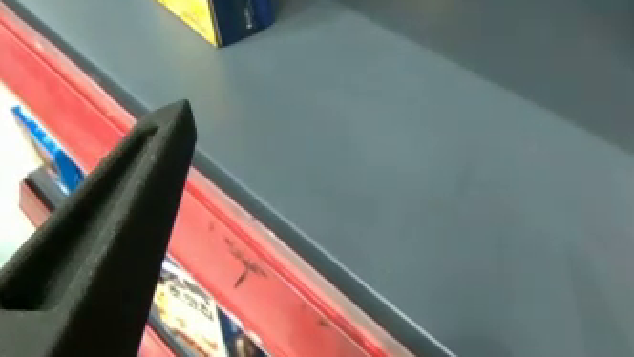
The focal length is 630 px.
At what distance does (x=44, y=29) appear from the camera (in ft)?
1.227

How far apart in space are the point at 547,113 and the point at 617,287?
0.095m

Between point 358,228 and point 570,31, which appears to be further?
point 570,31

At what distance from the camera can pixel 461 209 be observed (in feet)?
0.844

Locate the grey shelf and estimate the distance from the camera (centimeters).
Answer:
(476, 182), 26.5 centimeters

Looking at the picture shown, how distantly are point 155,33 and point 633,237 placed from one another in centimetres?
26.7

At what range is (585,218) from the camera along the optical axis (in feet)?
0.813

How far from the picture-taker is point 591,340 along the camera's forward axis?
0.214m

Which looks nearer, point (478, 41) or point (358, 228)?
point (358, 228)

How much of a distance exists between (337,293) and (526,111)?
0.130 metres

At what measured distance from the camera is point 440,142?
0.926ft

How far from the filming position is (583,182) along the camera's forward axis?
0.260 m

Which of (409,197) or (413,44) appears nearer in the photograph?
(409,197)

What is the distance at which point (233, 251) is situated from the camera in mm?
273

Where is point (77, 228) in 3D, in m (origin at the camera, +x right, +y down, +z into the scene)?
(-0.034, 0.007, 0.095)

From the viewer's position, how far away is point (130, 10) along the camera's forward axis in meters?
0.375

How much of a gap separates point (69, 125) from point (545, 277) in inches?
10.62

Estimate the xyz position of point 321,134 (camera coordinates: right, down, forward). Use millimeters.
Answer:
(3, -21, 292)
